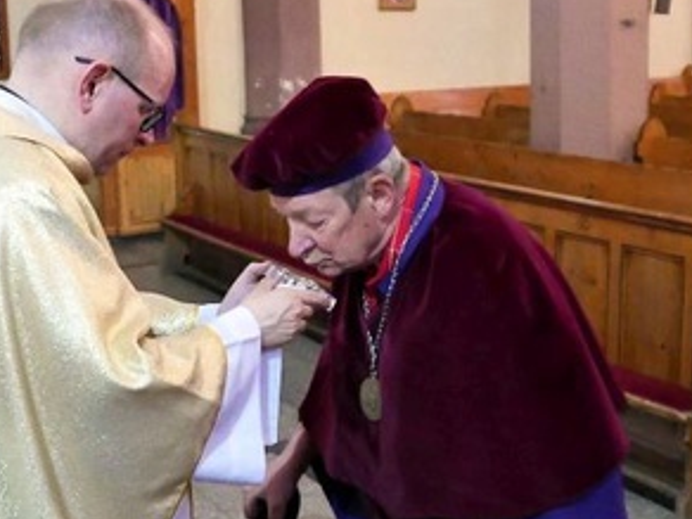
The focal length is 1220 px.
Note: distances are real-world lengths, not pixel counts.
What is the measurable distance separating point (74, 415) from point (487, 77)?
1238 cm

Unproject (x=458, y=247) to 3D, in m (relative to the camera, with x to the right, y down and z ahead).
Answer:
(0.20, -0.02, 2.18)

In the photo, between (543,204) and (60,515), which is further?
(543,204)

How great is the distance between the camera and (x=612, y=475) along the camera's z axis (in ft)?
7.41

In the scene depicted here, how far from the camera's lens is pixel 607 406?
7.43 feet

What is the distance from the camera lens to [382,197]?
2.18 m

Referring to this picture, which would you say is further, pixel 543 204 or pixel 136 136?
pixel 543 204

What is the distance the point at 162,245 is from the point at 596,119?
220 inches

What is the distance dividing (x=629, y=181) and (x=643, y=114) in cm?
93

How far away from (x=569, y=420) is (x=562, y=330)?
16cm

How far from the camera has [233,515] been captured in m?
5.13

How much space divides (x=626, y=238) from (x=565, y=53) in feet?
5.38

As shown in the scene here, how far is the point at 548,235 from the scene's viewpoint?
5924mm

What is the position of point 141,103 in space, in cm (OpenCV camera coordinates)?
(-37, -29, 227)

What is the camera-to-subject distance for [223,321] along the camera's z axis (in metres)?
2.26

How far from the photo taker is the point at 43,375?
206 cm

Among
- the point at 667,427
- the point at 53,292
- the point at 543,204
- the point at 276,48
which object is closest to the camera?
the point at 53,292

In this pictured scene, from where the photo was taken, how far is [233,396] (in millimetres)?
2242

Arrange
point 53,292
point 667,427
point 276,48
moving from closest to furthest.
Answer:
point 53,292 → point 667,427 → point 276,48

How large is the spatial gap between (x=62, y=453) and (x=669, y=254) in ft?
12.0

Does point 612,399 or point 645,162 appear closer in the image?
point 612,399

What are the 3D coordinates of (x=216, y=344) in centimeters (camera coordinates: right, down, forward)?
(-23, 15, 218)

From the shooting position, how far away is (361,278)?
233 cm
